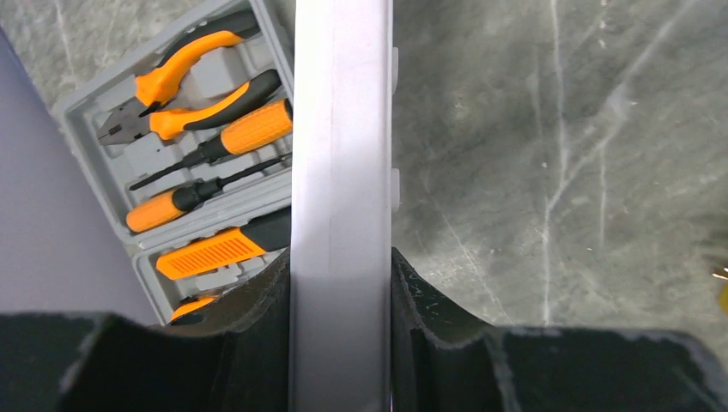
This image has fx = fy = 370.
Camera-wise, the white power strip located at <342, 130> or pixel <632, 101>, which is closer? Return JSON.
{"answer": "white power strip located at <342, 130>"}
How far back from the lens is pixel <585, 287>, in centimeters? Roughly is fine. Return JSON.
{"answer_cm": 23}
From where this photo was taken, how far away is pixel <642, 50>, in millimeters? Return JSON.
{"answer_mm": 186}
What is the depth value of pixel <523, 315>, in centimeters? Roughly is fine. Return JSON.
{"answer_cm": 24}
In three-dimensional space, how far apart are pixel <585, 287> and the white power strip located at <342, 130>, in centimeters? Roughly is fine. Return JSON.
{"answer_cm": 20}
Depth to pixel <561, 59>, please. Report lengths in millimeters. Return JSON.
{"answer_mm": 198}
